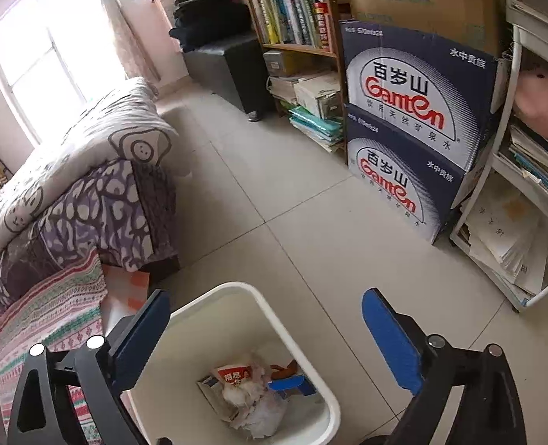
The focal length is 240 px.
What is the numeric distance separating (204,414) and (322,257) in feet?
1.446

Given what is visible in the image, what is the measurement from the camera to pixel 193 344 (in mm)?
314

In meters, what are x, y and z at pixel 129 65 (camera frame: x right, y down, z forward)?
(-1.249, -1.381, 1.492)

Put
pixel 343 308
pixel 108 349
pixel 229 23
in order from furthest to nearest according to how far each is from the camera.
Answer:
pixel 229 23
pixel 343 308
pixel 108 349

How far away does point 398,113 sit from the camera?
43.5 centimetres

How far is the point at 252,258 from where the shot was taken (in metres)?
0.623

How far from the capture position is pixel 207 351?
348 mm

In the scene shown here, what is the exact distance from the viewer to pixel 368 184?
2.227 feet

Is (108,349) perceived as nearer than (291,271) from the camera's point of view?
Yes

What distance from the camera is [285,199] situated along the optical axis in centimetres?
72.6

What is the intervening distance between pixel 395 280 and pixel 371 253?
3.69 inches

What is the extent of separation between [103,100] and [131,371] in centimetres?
151.1

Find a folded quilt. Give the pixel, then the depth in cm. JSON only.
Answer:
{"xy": [72, 158], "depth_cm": 38.2}

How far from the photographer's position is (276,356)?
43.6 centimetres

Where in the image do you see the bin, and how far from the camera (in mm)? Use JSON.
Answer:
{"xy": [307, 365], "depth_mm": 210}

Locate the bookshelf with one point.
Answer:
(291, 18)

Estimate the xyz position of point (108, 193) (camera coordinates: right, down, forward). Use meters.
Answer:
(-0.323, -0.058, 0.391)

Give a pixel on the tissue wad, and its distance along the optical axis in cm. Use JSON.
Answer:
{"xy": [258, 404], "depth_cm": 34.3}

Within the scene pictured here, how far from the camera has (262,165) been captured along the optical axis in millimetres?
857

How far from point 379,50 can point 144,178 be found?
0.562 metres

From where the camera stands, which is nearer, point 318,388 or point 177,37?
point 318,388
